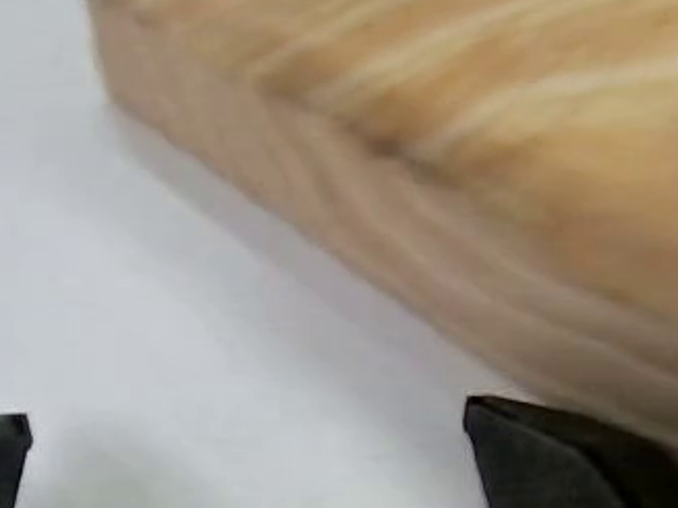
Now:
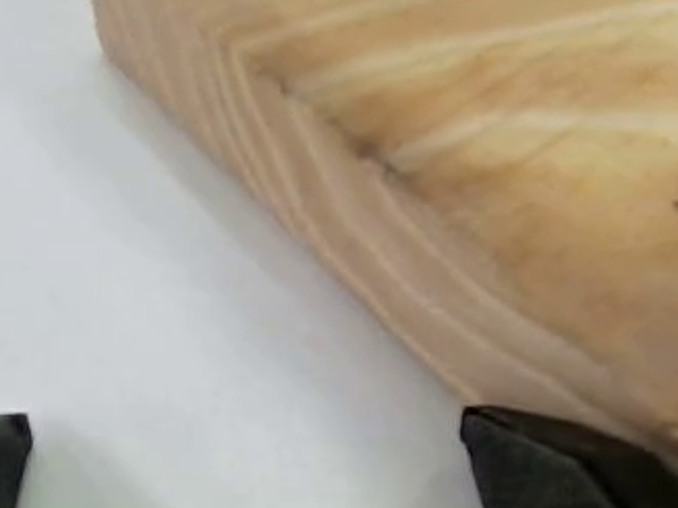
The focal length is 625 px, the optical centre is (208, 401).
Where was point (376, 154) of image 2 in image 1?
moved
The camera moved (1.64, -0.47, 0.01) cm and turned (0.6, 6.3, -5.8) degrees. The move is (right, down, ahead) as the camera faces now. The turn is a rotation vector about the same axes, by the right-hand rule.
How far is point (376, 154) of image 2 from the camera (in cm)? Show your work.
Same point in image 1: it moved, so can't triangulate
Depth ≈ 9.4 cm
